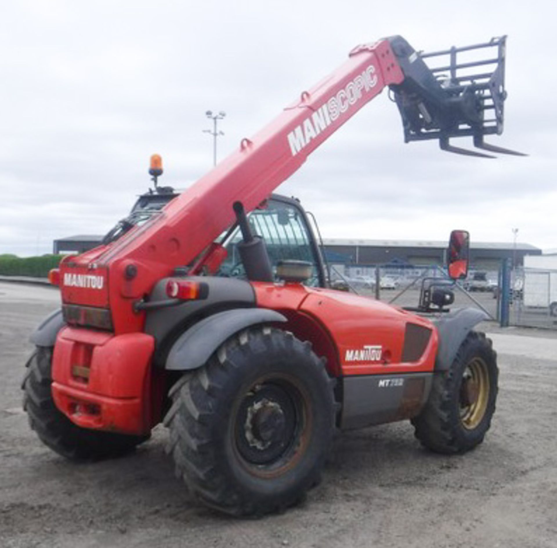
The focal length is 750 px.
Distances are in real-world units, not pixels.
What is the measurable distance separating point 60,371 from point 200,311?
3.35ft

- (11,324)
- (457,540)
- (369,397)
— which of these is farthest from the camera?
(11,324)

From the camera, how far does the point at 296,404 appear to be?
16.1 ft

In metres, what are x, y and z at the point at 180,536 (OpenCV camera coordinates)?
(-0.56, 1.50, 4.28)

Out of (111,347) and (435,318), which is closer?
(111,347)

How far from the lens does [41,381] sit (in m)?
5.40

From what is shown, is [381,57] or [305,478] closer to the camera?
[305,478]

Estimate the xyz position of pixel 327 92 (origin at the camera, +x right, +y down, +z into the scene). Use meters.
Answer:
(0.40, -1.48, 6.13)

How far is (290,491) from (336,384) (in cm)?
88

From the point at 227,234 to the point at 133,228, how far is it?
0.67 m

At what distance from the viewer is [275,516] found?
183 inches

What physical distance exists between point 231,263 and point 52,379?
1492 mm

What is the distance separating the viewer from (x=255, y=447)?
4730 millimetres

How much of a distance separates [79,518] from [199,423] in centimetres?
102

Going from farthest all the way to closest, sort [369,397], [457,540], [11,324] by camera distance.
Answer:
[11,324]
[369,397]
[457,540]

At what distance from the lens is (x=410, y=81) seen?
7004 mm

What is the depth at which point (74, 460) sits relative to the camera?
5758mm

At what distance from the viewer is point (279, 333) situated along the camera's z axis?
15.6 ft

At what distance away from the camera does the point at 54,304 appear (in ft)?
83.0

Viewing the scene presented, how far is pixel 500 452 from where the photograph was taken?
21.1 ft

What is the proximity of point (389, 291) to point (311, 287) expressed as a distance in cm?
2348

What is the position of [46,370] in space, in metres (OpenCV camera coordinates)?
(-1.67, 0.69, 5.41)

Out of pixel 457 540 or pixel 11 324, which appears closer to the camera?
pixel 457 540
